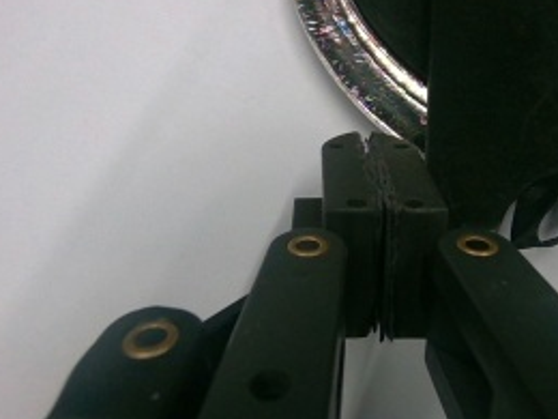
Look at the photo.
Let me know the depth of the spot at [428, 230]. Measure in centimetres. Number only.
7.6
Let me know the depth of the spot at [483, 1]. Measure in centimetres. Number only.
11.2
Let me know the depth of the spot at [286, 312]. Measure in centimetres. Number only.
6.1
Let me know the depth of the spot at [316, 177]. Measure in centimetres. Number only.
11.5
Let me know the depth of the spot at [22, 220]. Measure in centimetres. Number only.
11.8
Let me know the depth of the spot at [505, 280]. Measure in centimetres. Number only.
6.4
